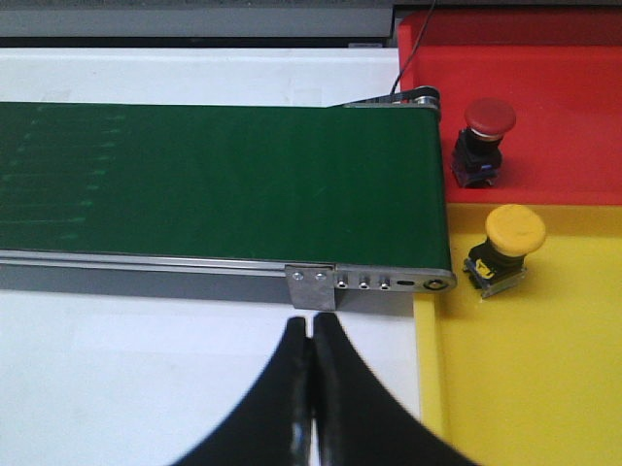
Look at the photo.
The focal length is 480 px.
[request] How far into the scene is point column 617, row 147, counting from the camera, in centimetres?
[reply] Roughly 44.9 centimetres.
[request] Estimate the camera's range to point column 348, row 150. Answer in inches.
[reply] I'd estimate 14.7 inches.
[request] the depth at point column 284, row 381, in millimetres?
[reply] The camera is 83 millimetres from point column 284, row 381.
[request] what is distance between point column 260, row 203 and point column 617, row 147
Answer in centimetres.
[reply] About 34.1 centimetres apart.
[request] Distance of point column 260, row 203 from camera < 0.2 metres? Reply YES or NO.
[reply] NO
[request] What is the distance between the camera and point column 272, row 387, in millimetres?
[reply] Depth: 81 millimetres.
